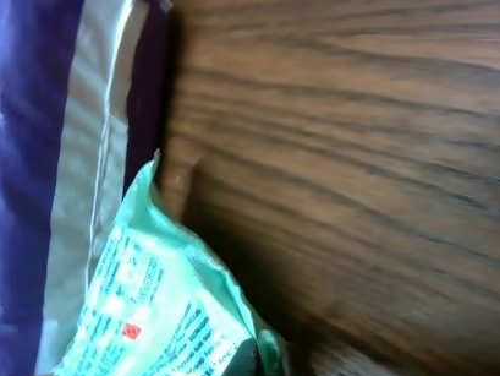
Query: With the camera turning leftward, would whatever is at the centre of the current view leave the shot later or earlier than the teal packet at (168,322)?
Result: earlier
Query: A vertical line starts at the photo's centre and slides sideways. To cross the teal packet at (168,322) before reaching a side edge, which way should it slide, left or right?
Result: left
